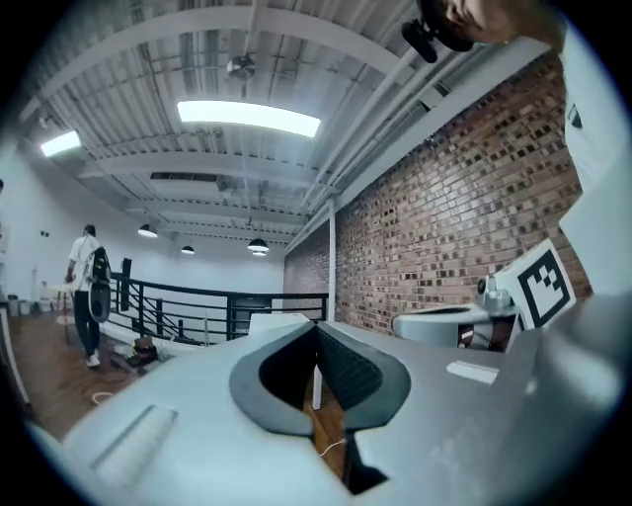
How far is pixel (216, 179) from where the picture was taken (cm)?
211.0 cm

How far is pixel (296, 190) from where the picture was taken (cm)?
296.1 cm

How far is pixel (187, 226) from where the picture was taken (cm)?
459.3 cm

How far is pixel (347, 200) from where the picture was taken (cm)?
227.9 cm

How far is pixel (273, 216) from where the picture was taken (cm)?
391.0 cm

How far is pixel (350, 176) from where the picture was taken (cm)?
231.0 cm

